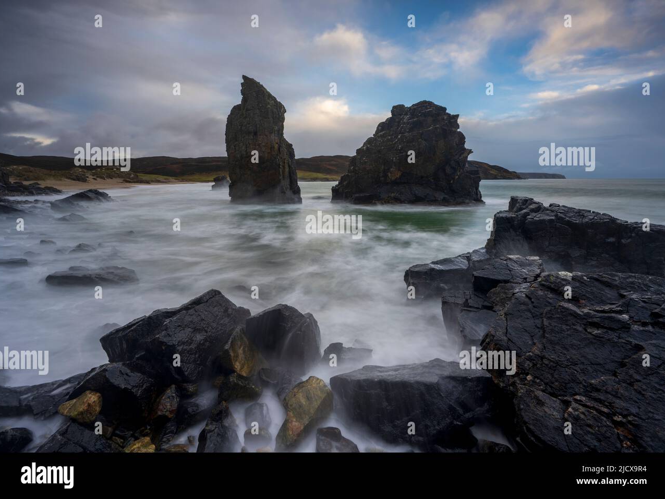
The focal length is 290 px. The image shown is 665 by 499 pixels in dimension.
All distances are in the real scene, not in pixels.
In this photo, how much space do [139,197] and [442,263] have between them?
51.8 metres

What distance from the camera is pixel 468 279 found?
350 inches

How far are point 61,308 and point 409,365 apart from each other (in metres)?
9.51

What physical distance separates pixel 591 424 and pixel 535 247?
878 cm

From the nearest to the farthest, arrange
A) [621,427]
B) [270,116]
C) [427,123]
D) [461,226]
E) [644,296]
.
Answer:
[621,427] → [644,296] → [461,226] → [270,116] → [427,123]

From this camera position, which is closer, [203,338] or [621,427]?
[621,427]

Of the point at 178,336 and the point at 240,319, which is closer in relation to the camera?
the point at 178,336

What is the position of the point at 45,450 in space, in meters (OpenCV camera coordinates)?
(-3.52, 2.46, 3.59)

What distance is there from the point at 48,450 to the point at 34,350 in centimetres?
416

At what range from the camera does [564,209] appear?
37.0 ft

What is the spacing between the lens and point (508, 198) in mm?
52823

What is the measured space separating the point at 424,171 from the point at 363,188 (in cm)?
922

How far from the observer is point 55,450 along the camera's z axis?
3.62m

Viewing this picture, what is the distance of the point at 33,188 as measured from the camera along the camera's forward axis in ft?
134

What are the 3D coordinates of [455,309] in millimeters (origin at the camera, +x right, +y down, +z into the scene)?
(2882, 1410, 6821)

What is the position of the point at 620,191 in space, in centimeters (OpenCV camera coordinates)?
(6546, -1322, 6570)

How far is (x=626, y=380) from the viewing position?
12.0 ft

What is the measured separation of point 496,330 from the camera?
4.89 metres

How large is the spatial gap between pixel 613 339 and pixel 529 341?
3.38 ft

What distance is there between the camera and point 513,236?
1132 cm

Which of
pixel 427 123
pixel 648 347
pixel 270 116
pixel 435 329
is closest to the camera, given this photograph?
pixel 648 347

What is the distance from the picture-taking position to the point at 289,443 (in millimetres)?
4012

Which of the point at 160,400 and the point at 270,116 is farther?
the point at 270,116
